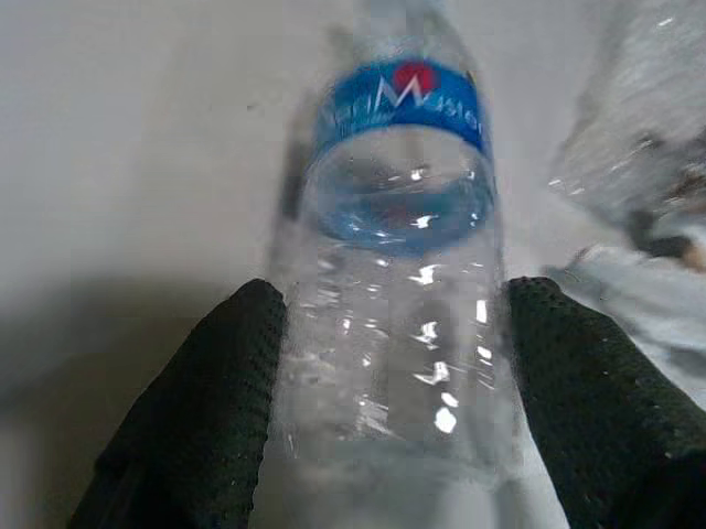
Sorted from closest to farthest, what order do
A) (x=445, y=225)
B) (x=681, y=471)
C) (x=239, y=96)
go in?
(x=681, y=471), (x=445, y=225), (x=239, y=96)

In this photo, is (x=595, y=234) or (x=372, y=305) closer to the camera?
(x=372, y=305)

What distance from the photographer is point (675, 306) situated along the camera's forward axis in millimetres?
151

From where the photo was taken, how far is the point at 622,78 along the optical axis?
23.5 centimetres

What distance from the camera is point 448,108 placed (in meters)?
0.118

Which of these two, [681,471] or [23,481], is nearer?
[681,471]

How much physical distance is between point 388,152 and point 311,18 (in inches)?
3.81

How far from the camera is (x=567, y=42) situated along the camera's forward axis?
0.811 feet

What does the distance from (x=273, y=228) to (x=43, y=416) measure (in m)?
0.070

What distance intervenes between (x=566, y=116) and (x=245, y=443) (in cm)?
20.8

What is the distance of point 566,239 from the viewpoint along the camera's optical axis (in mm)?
170

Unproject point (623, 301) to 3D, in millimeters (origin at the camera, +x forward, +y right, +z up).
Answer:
(156, 93, -14)

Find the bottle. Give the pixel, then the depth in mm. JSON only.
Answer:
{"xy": [404, 276], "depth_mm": 103}

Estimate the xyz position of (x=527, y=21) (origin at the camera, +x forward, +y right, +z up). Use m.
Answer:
(0.241, 0.093, 0.130)

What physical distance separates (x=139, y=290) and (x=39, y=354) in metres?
0.024

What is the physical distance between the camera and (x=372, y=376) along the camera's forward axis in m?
0.094

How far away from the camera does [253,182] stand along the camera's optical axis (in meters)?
0.136

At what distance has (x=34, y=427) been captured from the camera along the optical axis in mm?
91
